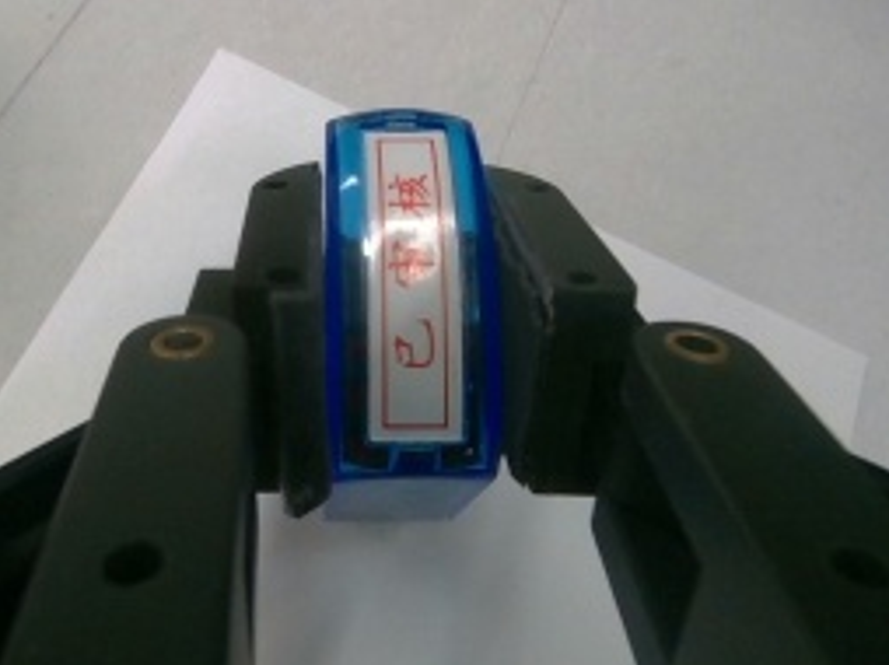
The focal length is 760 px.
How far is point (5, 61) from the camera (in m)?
0.149
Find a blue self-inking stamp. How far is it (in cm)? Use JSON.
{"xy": [411, 239], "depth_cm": 8.1}
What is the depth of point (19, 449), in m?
0.125
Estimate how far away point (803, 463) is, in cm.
6.0
